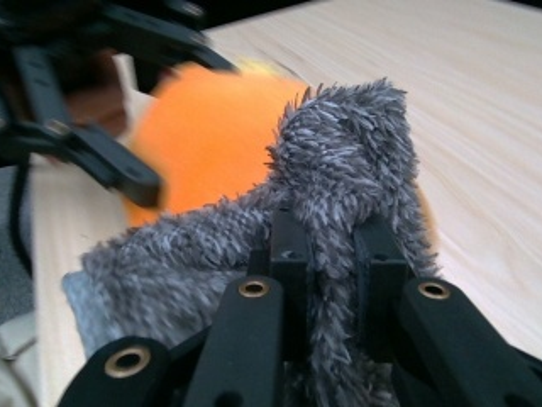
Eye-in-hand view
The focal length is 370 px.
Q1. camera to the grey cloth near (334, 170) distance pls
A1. 8.5 cm

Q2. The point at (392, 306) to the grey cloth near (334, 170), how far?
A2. 3.2 cm

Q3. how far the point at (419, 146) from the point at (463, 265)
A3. 11.1 cm

